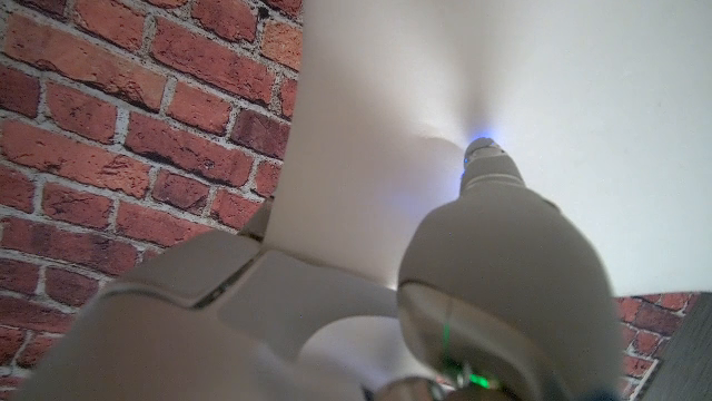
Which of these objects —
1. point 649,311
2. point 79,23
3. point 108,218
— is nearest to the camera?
point 79,23

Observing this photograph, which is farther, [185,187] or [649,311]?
[649,311]

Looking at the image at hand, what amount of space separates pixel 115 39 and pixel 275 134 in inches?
9.79

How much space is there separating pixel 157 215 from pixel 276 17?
0.363 m

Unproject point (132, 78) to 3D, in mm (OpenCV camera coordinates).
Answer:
(-347, -184, 376)

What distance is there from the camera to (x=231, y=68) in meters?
0.396

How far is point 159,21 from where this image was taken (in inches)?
14.45

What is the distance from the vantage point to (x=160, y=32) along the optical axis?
0.370 meters

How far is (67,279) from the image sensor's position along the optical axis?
429 mm

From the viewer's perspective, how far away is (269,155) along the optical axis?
1.404 feet

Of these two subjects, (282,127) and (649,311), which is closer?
(282,127)

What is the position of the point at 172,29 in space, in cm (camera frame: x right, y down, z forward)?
(-28.3, -24.9, 37.2)

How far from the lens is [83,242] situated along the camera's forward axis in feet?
1.370

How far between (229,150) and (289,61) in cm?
16.9

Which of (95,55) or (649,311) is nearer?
(95,55)

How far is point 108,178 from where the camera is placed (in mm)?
400

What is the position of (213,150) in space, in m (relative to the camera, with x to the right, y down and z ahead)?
(-0.248, -0.090, 0.415)

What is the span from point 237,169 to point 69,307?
1.249 feet

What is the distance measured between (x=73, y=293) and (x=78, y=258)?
6.4 centimetres

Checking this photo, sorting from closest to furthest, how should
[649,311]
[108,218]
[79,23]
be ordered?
[79,23]
[108,218]
[649,311]

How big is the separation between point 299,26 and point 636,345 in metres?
1.068

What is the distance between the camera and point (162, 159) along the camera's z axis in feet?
1.336

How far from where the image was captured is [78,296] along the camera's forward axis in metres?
0.439
